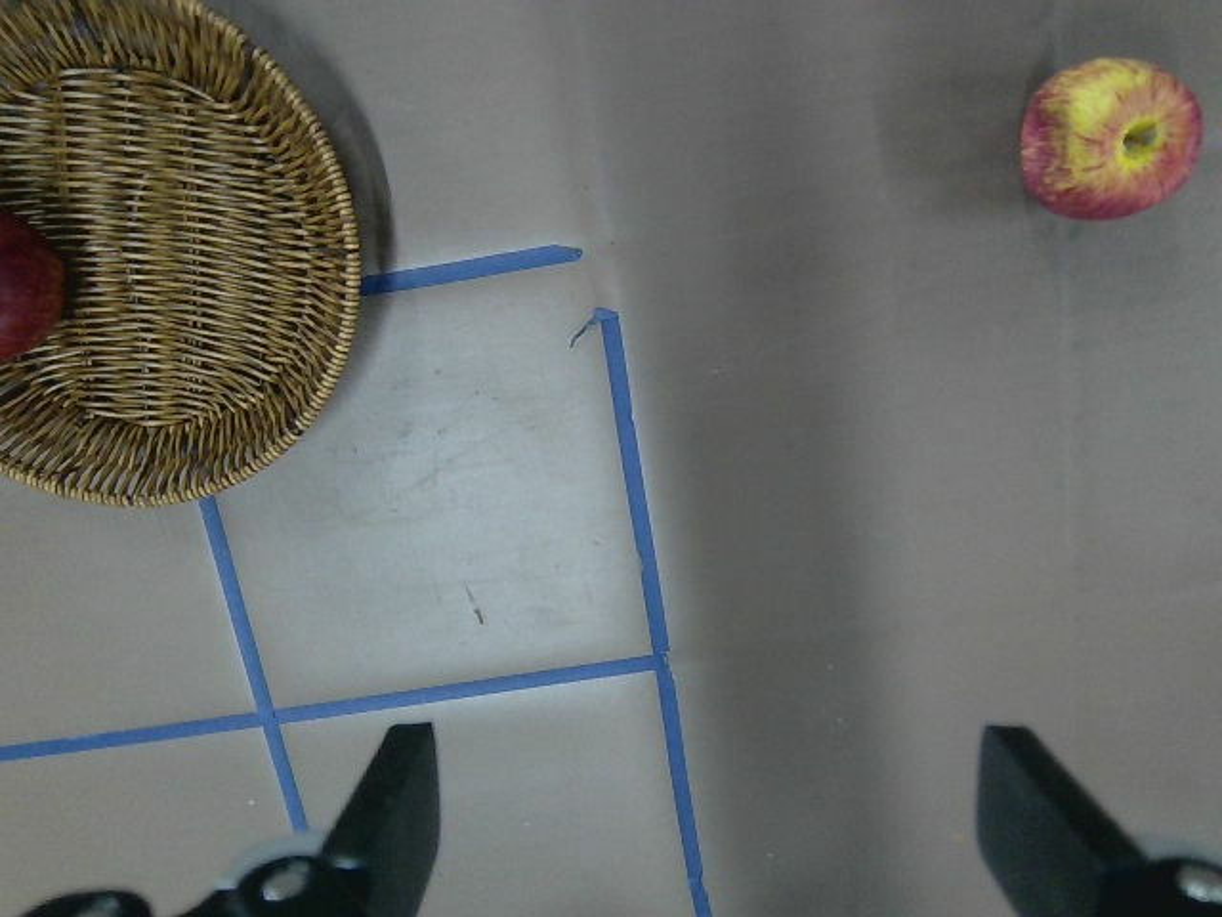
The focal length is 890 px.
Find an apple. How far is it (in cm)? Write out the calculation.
Position in the image: (1114, 123)
Opposite edges: (1112, 58), (1112, 216)
Size in pixels = 216 - 58 = 158 px
Real size ~ 6.8 cm
Depth = focal length * real size / size in pixels = 890 * 6.8 / 158 = 38.3 cm
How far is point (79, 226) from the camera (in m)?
0.445
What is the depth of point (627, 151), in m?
0.445
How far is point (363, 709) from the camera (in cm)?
52.9
